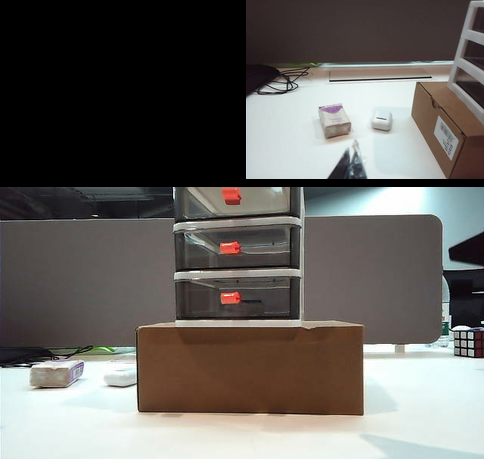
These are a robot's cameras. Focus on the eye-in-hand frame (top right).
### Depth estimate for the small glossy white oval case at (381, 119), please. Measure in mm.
349 mm

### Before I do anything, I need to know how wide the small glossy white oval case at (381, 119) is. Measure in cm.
4.2 cm

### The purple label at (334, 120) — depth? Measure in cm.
33.5 cm

